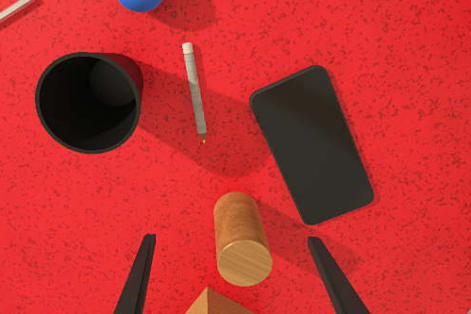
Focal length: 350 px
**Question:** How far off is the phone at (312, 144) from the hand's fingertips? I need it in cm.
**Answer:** Looks like 21 cm.

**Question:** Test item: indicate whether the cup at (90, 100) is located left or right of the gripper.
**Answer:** Left for the cup at (90, 100).

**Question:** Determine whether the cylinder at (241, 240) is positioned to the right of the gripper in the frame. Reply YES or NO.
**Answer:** YES.

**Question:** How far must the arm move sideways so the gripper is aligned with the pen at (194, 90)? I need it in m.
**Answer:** About 0.02 m to the left, I think.

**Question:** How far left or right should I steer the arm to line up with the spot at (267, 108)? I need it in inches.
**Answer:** Looks like 2 in to the right.

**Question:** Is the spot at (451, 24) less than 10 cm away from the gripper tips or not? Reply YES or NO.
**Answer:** NO.

